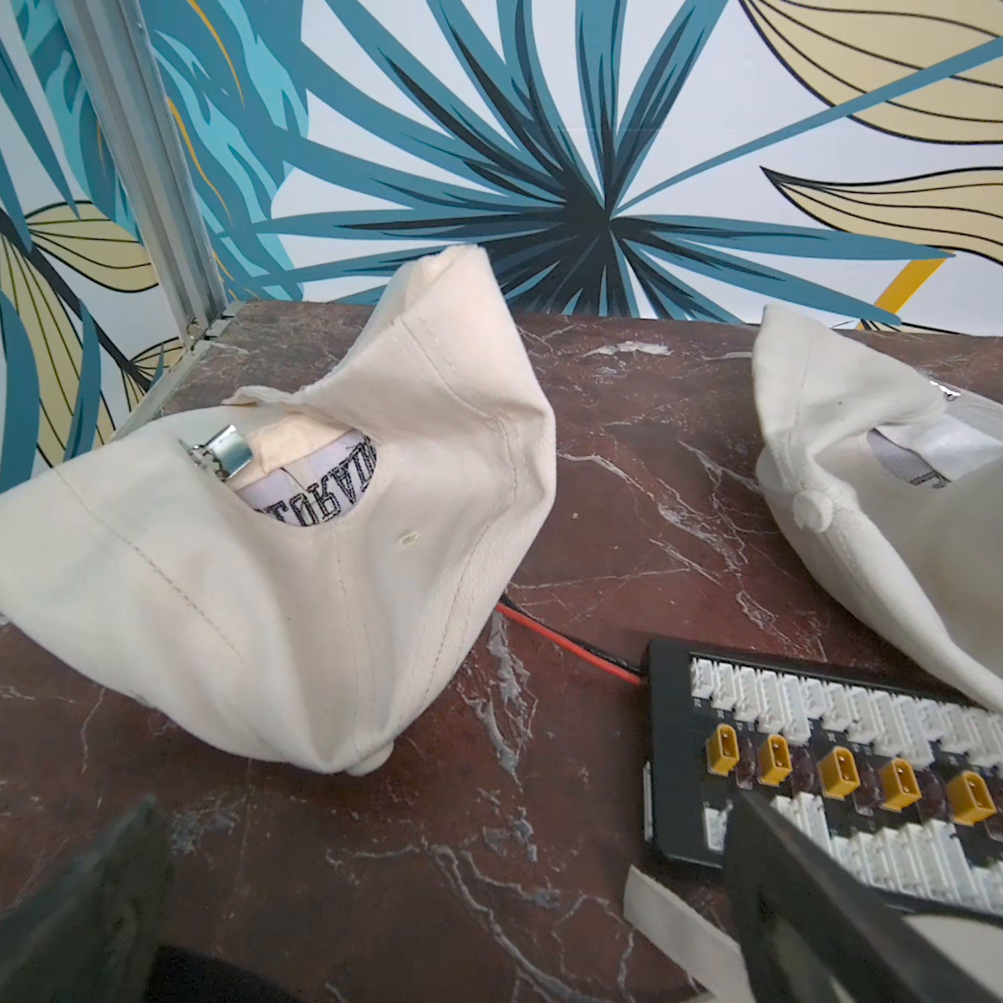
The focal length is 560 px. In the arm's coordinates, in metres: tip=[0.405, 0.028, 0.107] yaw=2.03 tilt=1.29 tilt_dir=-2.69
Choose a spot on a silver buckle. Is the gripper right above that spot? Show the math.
Silver buckle: at (221, 453)
Going straight down, the gripper lands at: (444, 951)
Gap right in the picture: about -0.094 m
Gap up in the picture: about 0.153 m
Picture right, in the arm's axes = (cos(yaw), sin(yaw)) = (cos(2.03), sin(2.03)) = (-0.443, 0.896)
Picture up, in the arm's axes = (-sin(yaw), cos(yaw)) = (-0.896, -0.443)
Move = gap right * picture right + gap up * picture up = -0.094 * (-0.443, 0.896) + 0.153 * (-0.896, -0.443) = (-0.095, -0.152) m
New position = tip + move = (0.405, 0.028) + (-0.095, -0.152) = (0.310, -0.124) m
Length of the move = sqrt((-0.095)^2 + (-0.152)^2) = 0.179 m
Lined up (within 0.02 m)? 0.179 >= 0.02, so no
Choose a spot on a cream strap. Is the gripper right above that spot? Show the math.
Cream strap: at (676, 937)
Going straight down, the gripper lands at: (444, 951)
Gap right in the picture: about 0.066 m
Gap up in the picture: about 0.002 m
Picture right, in the arm's axes = (cos(yaw), sin(yaw)) = (cos(2.03), sin(2.03)) = (-0.443, 0.896)
Picture up, in the arm's axes = (-sin(yaw), cos(yaw)) = (-0.896, -0.443)
Move = gap right * picture right + gap up * picture up = 0.066 * (-0.443, 0.896) + 0.002 * (-0.896, -0.443) = (-0.031, 0.058) m
New position = tip + move = (0.405, 0.028) + (-0.031, 0.058) = (0.374, 0.086) m
Length of the move = sqrt((-0.031)^2 + 0.058^2) = 0.066 m
Lined up (within 0.02 m)? 0.066 >= 0.02, so no
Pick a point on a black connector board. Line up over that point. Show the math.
Black connector board: at (900, 781)
Going straight down, the gripper lands at: (444, 951)
Gap right in the picture: about 0.134 m
Gap up in the picture: about 0.033 m
Picture right, in the arm's axes = (cos(yaw), sin(yaw)) = (cos(2.03), sin(2.03)) = (-0.443, 0.896)
Picture up, in the arm's axes = (-sin(yaw), cos(yaw)) = (-0.896, -0.443)
Move = gap right * picture right + gap up * picture up = 0.134 * (-0.443, 0.896) + 0.033 * (-0.896, -0.443) = (-0.089, 0.105) m
New position = tip + move = (0.405, 0.028) + (-0.089, 0.105) = (0.316, 0.133) m
Length of the move = sqrt((-0.089)^2 + 0.105^2) = 0.138 m
Lined up before moving (within 0.02 m)? 0.138 >= 0.02, so no
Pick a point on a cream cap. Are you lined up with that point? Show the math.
Cream cap: at (267, 538)
Going straight down, the gripper lands at: (444, 951)
Gap right in the picture: about -0.067 m
Gap up in the picture: about 0.111 m
Picture right, in the arm's axes = (cos(yaw), sin(yaw)) = (cos(2.03), sin(2.03)) = (-0.443, 0.896)
Picture up, in the arm's axes = (-sin(yaw), cos(yaw)) = (-0.896, -0.443)
Move = gap right * picture right + gap up * picture up = -0.067 * (-0.443, 0.896) + 0.111 * (-0.896, -0.443) = (-0.070, -0.109) m
New position = tip + move = (0.405, 0.028) + (-0.070, -0.109) = (0.335, -0.081) m
Length of the move = sqrt((-0.070)^2 + (-0.109)^2) = 0.130 m
Lined up (within 0.02 m)? 0.130 >= 0.02, so no
